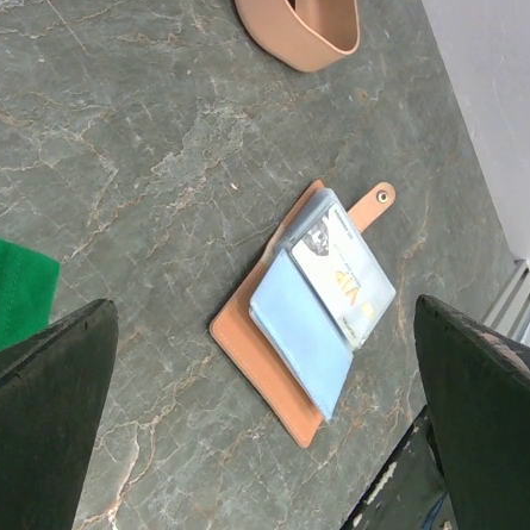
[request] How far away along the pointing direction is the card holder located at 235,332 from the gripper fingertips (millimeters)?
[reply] Approx. 65 millimeters.
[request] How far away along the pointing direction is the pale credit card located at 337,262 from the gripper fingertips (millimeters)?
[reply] Approx. 131 millimeters.
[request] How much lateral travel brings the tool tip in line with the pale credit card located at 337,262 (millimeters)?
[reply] Right by 48 millimeters.
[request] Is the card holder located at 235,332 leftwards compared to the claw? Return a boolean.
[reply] True
